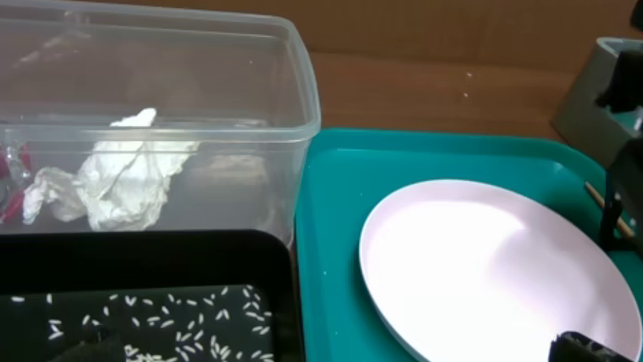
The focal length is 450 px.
[request] What is the distance between the black tray at (37, 303) and point (592, 102), measured point to point?
[reply] Approximately 52.2 cm.
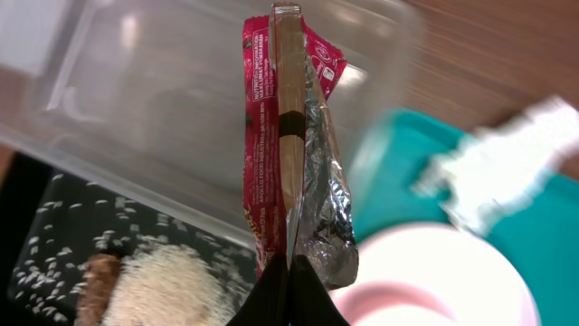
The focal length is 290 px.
[request] What is the distance between the red-and-silver wrapper at (262, 181) and point (489, 282), measured point to point?
[reply] Approximately 27.8 cm.
